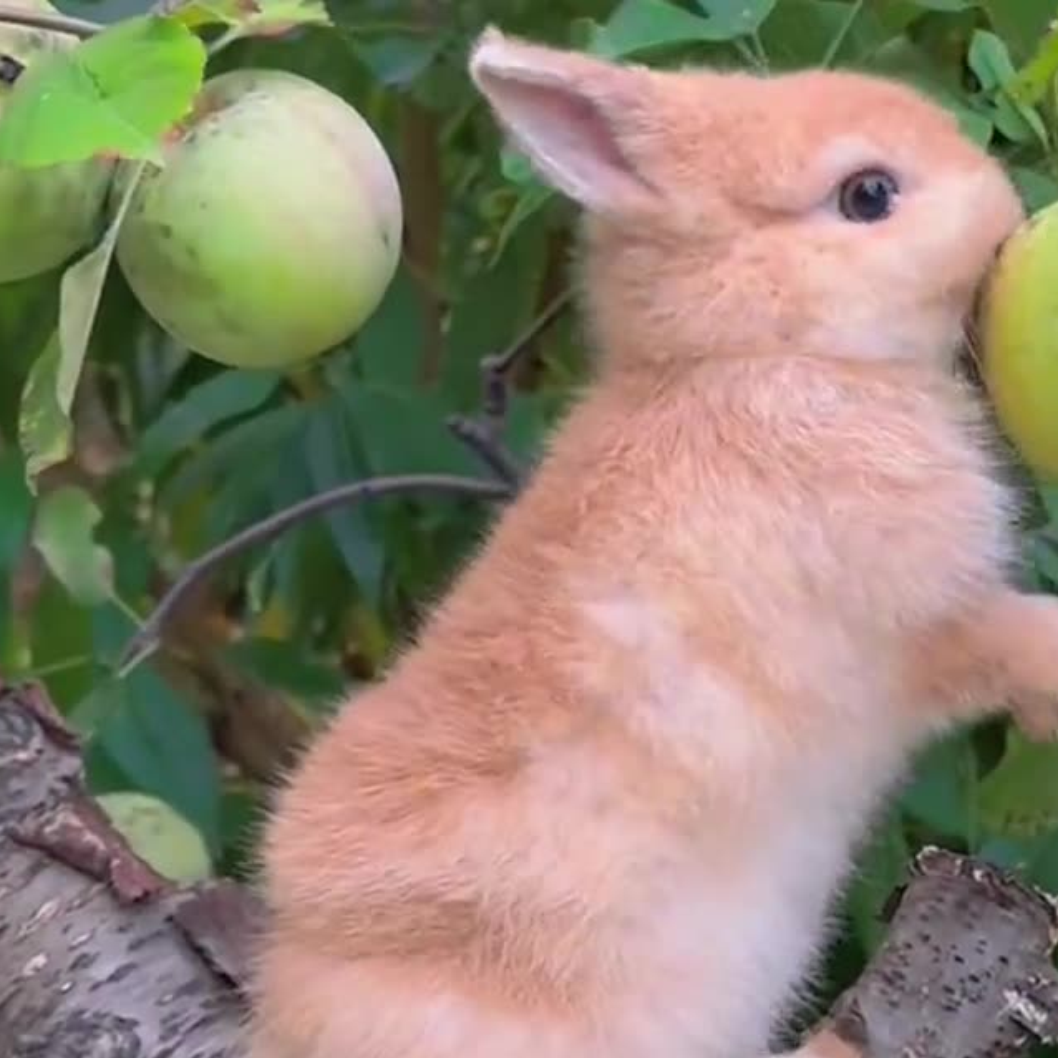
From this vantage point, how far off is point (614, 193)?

The camera is 75 cm from point (614, 193).

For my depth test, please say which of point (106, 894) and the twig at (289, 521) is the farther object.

the twig at (289, 521)

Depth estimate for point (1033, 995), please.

77 cm or so.

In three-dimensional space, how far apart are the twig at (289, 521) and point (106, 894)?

My estimate is 14 cm.

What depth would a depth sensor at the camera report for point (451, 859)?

Looks like 72 cm.

